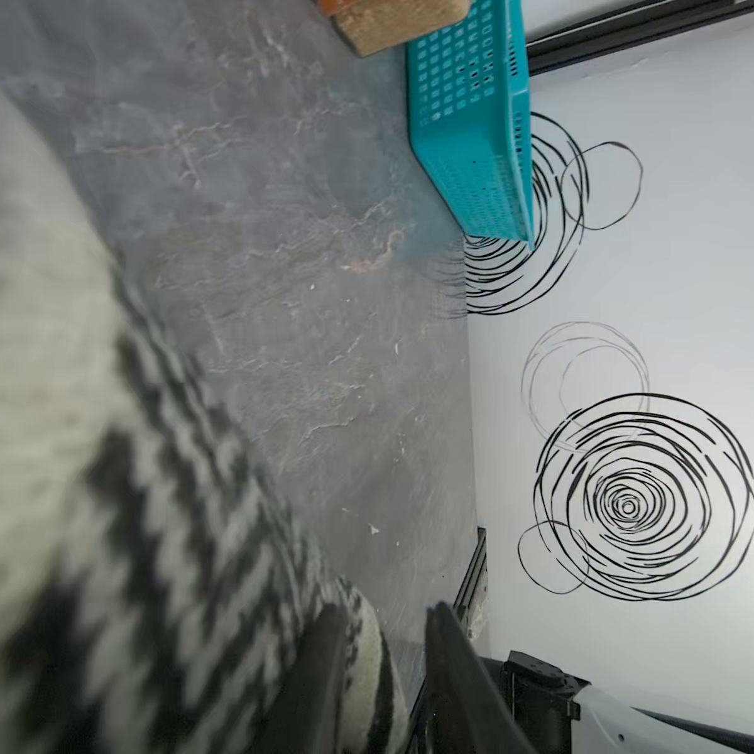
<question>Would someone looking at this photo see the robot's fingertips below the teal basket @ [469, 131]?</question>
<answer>yes</answer>
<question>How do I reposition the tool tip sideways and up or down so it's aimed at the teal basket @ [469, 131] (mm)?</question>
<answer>79 to the right, 105 up</answer>
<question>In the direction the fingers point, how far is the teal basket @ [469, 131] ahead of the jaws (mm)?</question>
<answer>381</answer>
